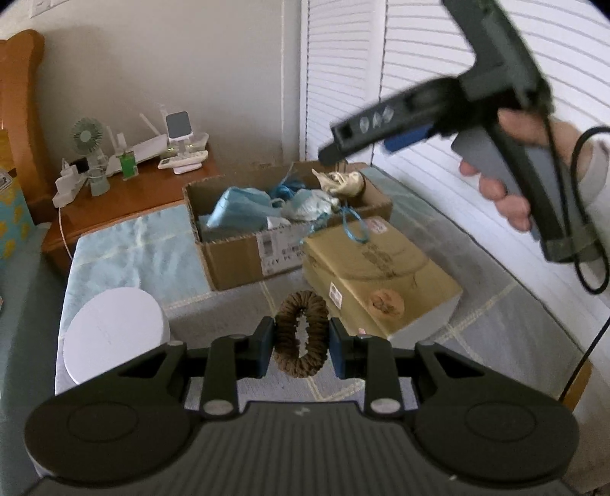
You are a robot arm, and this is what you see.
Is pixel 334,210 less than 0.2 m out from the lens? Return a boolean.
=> false
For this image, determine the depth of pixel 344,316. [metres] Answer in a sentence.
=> The camera is separated from pixel 344,316 by 0.249 m.
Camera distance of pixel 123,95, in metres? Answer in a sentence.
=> Pixel 123,95 has a depth from the camera of 0.649 m.
